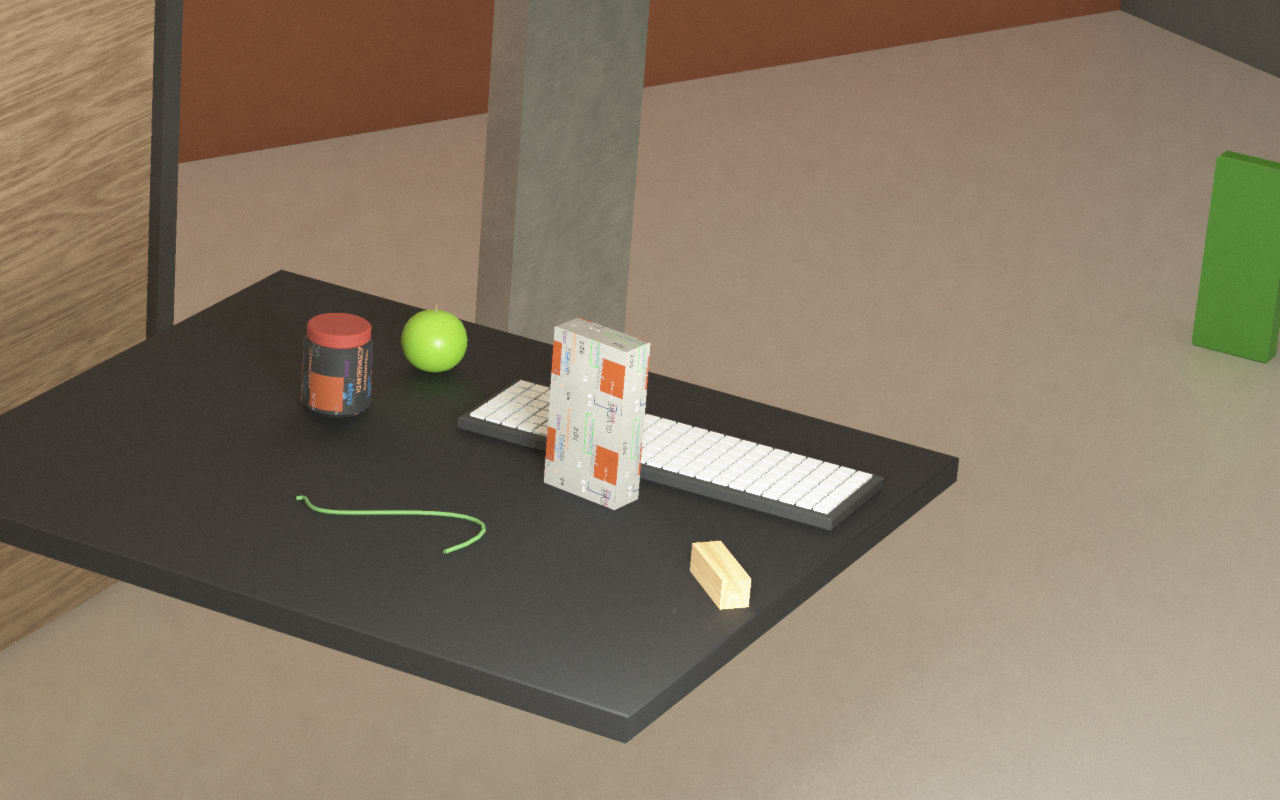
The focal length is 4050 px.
**From where this photo was taken, how far away is pixel (1075, 69)?**
approx. 788 cm

**Range to the box at pixel (596, 413)?**
approx. 408 cm

**Determine the distance from the keyboard at pixel (698, 461) to the box at pixel (596, 413).**
approx. 16 cm

**Tell me the distance from the viewpoint to the jar at pixel (337, 365).**
approx. 424 cm

**Can you tell me whether the keyboard at pixel (698, 461) or pixel (327, 225) is closer to the camera?**
the keyboard at pixel (698, 461)

**Depth to pixel (746, 391), please.**
approx. 627 cm

**What is the true 3D distance from pixel (1075, 69) to the jar at pixel (337, 365)?**
approx. 387 cm

**pixel (810, 523) or pixel (752, 389) nearer to camera**
pixel (810, 523)

